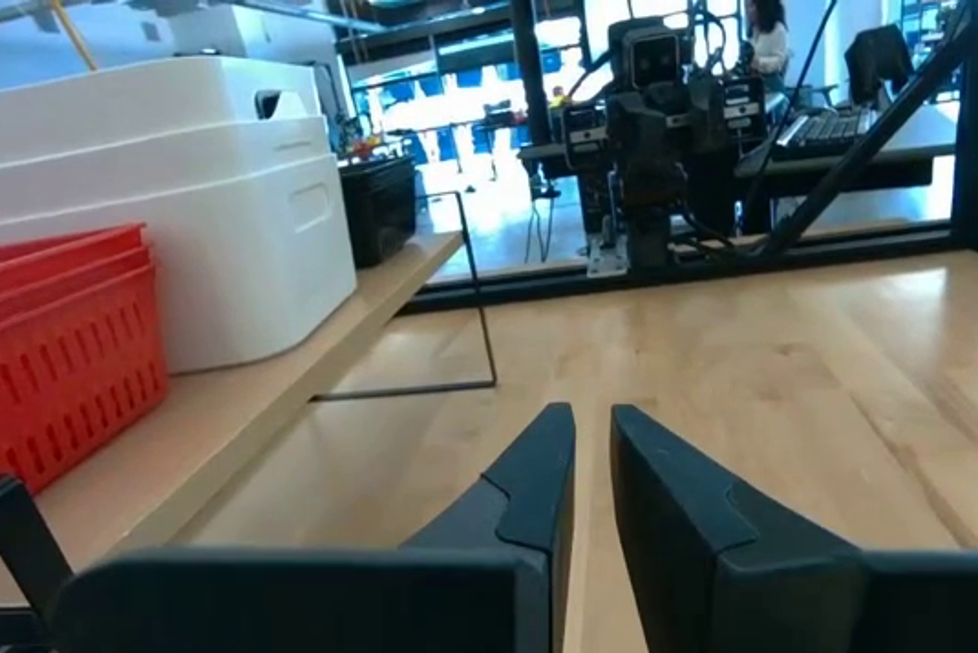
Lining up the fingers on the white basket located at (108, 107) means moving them 7 in to the left and 2 in up.
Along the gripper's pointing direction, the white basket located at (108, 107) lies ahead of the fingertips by 6 in.
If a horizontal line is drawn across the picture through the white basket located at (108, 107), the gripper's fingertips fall below it.
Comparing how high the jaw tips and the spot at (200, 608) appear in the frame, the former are higher.
